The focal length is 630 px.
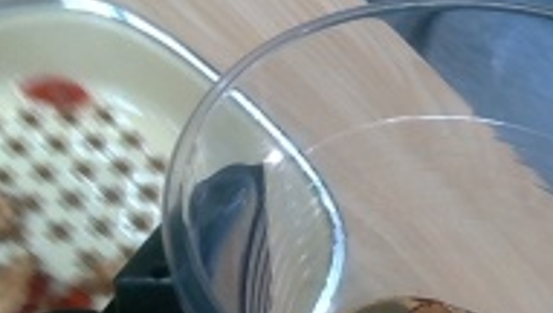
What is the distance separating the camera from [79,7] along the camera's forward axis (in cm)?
21.4

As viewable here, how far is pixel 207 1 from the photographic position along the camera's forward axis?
1.345 feet

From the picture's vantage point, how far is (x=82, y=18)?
214 millimetres

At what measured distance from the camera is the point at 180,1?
0.405m

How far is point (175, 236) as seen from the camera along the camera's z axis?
7.7 centimetres

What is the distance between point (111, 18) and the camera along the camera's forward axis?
21.5 cm

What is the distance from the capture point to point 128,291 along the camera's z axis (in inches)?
2.96

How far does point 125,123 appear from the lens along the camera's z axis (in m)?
0.223

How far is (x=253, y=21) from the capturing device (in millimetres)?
410
